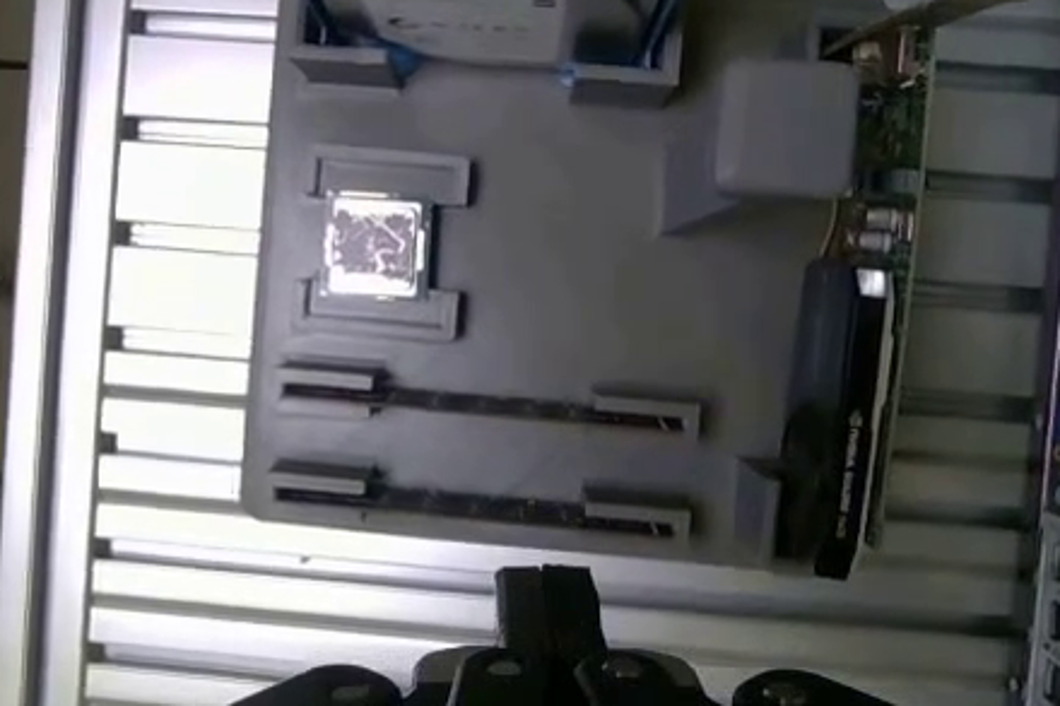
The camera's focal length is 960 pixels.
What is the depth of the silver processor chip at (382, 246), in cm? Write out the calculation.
Actual size ≈ 3.6 cm
Edges: (323, 243), (426, 249)
Apparent size = √((426 - 323)² + (249 - 243)²) = 103 px
Depth = focal length · actual size / apparent size = 960 · 3.6 / 103 = 33.6 cm
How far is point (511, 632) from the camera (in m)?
0.14
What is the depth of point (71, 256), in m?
0.36
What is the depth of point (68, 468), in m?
0.36
